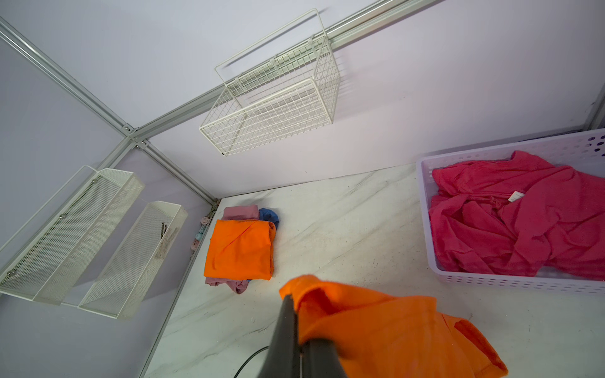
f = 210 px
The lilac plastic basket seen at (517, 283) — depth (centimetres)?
34.4 cm
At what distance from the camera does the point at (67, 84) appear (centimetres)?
62.1 cm
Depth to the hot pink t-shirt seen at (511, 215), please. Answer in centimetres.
39.7 cm
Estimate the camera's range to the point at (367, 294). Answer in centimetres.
8.9 cm
